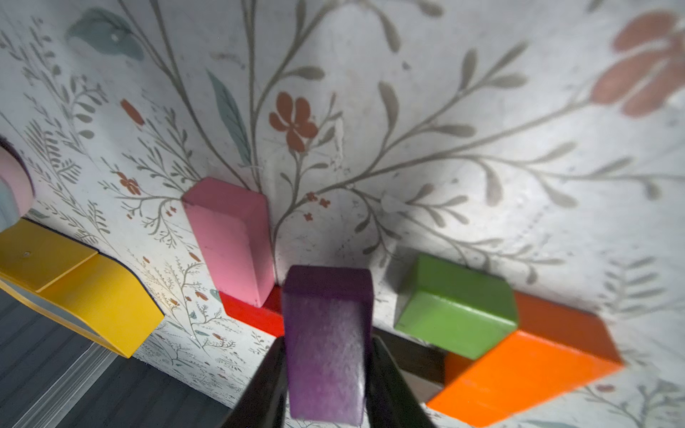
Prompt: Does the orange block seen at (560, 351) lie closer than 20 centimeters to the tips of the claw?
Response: Yes.

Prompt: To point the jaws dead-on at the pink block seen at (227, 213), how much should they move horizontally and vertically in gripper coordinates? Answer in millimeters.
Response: Left by 39 millimeters; up by 48 millimeters.

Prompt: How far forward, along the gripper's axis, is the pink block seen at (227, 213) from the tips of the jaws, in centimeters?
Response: 1.5 centimeters.

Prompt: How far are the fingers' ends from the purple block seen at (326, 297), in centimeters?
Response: 3.2 centimeters.

